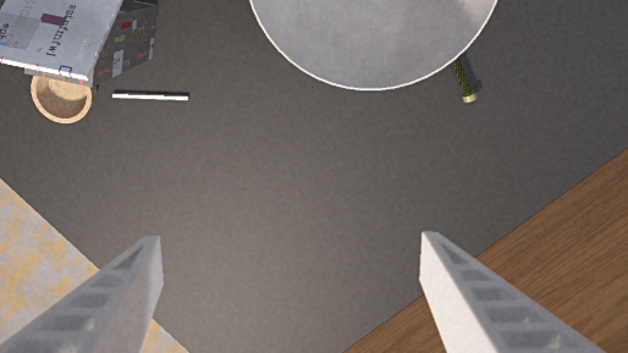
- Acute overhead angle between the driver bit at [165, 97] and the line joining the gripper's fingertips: 1°
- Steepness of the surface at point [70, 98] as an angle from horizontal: 0°
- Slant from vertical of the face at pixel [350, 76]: 15°
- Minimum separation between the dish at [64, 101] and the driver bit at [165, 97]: 1.5 centimetres
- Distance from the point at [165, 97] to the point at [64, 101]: 9.9 centimetres
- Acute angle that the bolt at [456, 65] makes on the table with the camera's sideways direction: 65°
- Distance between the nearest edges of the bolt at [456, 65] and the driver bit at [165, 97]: 23.3 centimetres
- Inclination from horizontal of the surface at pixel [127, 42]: 90°
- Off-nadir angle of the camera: 22°
